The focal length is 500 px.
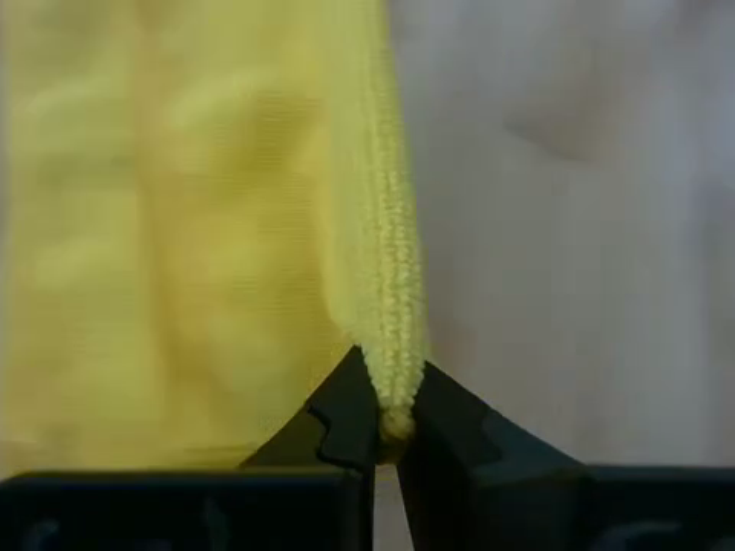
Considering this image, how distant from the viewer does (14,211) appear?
5.04 inches

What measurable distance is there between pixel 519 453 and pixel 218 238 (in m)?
0.10

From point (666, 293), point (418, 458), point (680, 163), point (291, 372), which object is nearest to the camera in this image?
point (418, 458)

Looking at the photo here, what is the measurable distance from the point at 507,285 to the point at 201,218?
10.1 centimetres

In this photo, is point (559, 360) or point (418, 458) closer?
point (418, 458)

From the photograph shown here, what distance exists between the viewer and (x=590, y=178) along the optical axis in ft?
0.67

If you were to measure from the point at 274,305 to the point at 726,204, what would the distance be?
0.20 m

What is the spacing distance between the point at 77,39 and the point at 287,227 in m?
0.10

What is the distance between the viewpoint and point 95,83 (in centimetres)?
15.0

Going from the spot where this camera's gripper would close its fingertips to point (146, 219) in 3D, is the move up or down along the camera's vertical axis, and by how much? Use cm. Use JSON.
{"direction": "up", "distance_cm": 3.6}

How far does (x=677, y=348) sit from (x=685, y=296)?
0.078 feet

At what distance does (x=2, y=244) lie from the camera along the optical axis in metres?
0.12

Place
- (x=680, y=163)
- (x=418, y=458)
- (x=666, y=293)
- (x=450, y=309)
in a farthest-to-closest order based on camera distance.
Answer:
1. (x=680, y=163)
2. (x=666, y=293)
3. (x=450, y=309)
4. (x=418, y=458)

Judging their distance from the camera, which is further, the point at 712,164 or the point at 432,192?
the point at 712,164

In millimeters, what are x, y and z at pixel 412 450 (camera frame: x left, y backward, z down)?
(-7, -78, 28)

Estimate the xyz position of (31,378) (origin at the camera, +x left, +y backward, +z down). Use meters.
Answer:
(0.081, -0.113, 0.025)

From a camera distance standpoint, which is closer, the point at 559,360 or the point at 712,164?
the point at 559,360

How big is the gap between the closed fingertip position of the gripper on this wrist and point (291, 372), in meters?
0.03

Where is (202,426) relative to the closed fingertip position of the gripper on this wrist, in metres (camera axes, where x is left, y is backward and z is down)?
(0.043, -0.008, 0.017)

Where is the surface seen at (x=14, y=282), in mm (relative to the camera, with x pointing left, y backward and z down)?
(90, -120, 2)

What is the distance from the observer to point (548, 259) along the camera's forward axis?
7.04 inches

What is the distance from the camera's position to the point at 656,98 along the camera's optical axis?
241 millimetres

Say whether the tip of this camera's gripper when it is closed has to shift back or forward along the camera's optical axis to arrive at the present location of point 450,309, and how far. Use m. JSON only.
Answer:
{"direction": "forward", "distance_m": 0.048}

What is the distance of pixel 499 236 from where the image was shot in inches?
6.95

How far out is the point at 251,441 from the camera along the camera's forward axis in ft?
0.39

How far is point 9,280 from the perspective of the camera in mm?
120

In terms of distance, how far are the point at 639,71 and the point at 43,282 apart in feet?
0.88
